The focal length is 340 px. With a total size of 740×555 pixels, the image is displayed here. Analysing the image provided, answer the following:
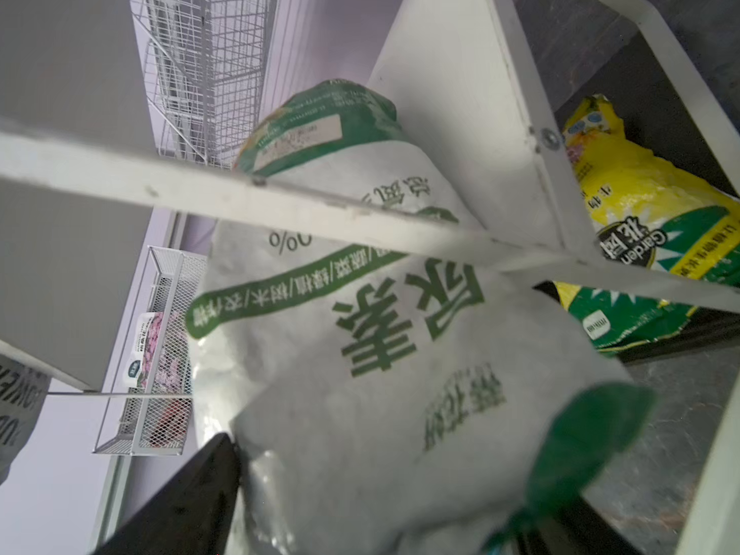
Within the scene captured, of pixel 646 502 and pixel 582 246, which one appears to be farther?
pixel 646 502

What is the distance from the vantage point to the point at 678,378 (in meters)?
0.20

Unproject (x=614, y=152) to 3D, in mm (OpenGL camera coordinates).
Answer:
(147, 70, -204)

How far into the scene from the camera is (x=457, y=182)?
12.1 cm

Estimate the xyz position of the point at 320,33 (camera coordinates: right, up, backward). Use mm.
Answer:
(-63, 293, -423)

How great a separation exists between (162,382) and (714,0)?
62.9 centimetres

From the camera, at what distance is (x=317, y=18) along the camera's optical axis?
40.5 cm

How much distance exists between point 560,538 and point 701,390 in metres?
0.19

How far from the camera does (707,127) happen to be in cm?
18.9

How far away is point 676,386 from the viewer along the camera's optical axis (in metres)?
0.20

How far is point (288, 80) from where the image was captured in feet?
1.61

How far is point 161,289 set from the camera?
605mm

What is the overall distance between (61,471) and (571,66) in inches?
32.12

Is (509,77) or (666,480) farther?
(666,480)

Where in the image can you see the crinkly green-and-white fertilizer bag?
(348, 334)

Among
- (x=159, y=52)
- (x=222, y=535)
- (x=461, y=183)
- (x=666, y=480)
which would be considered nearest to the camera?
(x=222, y=535)

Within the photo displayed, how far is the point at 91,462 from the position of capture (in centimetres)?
53.8

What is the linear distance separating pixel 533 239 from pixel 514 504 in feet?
0.18
